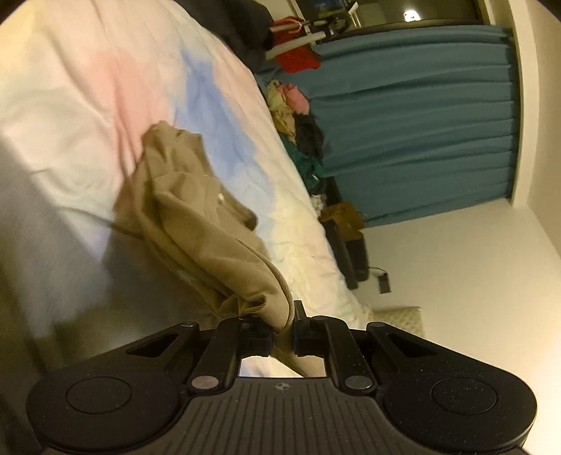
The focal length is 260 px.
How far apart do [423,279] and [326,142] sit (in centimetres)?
138.1

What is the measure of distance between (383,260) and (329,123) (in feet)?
4.26

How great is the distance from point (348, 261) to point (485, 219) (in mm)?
1642

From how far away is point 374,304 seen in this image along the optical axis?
2053 mm

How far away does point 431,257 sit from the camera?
82.49 inches

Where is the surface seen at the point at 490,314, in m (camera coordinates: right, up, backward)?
(1.704, -0.544, -1.579)

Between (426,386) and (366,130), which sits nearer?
(426,386)

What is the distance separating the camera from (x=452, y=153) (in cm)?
174.5

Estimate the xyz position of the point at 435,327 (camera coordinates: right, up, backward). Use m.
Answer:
(1.218, -0.623, -1.744)

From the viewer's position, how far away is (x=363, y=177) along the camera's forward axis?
204.1cm

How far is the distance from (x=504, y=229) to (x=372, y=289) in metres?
1.53

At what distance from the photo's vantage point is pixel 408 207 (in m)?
2.27

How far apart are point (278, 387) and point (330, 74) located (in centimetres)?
174.5

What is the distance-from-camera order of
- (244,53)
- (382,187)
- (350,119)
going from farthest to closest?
1. (382,187)
2. (350,119)
3. (244,53)

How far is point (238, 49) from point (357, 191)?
70.59 inches

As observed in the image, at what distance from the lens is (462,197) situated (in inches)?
83.03

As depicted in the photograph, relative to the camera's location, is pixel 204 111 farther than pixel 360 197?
No

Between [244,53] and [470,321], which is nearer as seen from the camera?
[244,53]

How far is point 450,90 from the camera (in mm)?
1313

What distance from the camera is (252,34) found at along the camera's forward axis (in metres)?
0.51

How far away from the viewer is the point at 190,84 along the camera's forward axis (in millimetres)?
403

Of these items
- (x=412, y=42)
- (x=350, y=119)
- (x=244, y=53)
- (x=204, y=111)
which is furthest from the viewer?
(x=350, y=119)

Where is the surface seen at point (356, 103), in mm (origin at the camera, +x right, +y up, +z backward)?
(506, 966, -1524)
